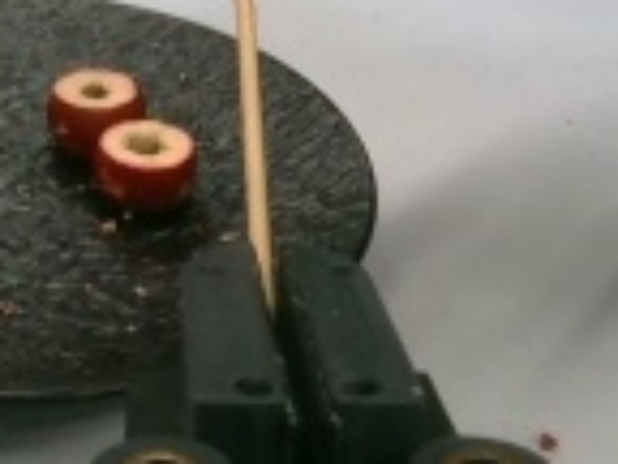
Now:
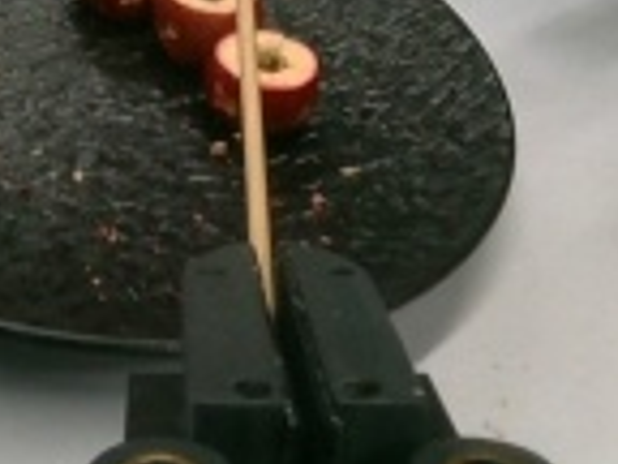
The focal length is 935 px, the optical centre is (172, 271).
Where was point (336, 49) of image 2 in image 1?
[218, 134]
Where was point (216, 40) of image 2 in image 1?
[102, 132]
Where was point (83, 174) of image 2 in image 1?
out of view
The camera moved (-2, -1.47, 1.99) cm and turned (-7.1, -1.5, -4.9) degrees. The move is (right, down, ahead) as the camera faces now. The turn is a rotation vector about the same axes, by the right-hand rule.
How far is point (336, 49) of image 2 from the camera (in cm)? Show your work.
Same point in image 1: (218, 134)
Lens distortion: small
Without the rotation = (218, 134) rotated by (7.1, 1.5, 4.9) degrees = (261, 18)
Shift in x = 261 - 336 = -75 px
Pixels from centre = 261 - 172 = 89 px
Depth = (focal length * move right - pixels from centre * move ahead) / shift = (935 * (-2) - 89 * 1.99) / (-75) = (-1870 - 177.11) / (-75) = -2047.11 / (-75) = 27.3 cm
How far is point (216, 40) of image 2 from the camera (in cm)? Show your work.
Same point in image 1: (102, 132)
Lens distortion: small
Without the rotation = (102, 132) rotated by (7.1, 1.5, 4.9) degrees = (142, 7)
Shift in x = 142 - 216 = -74 px
Pixels from centre = 142 - 172 = -30 px
Depth = (focal length * move right - pixels from centre * move ahead) / shift = (935 * (-2) - (-30) * 1.99) / (-74) = (-1870 - (-59.7)) / (-74) = -1810.3 / (-74) = 24.5 cm
